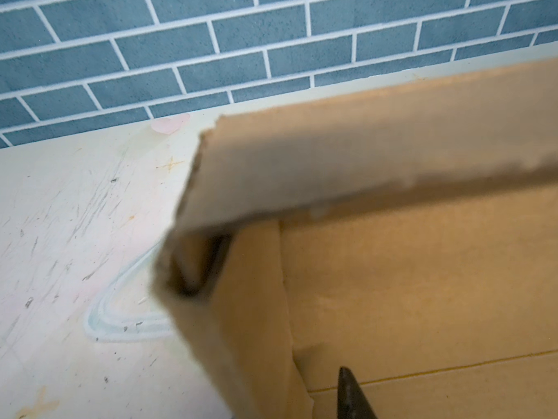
Prompt: Next: the point at [333, 404] or the point at [84, 322], which is closer to the camera?
Response: point at [333, 404]

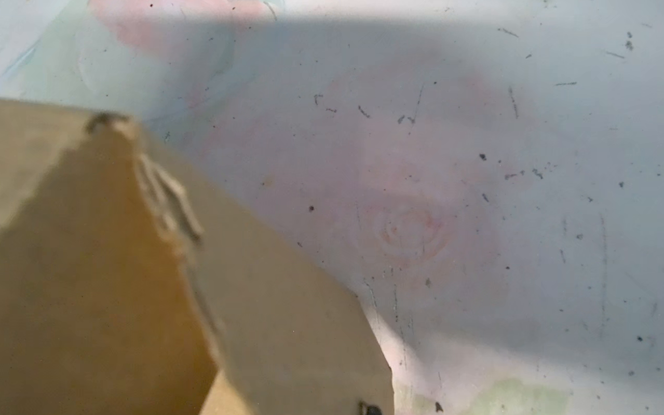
Prompt: Next: the point at [552, 23] or the point at [198, 13], which is closer to the camera?
Response: point at [552, 23]

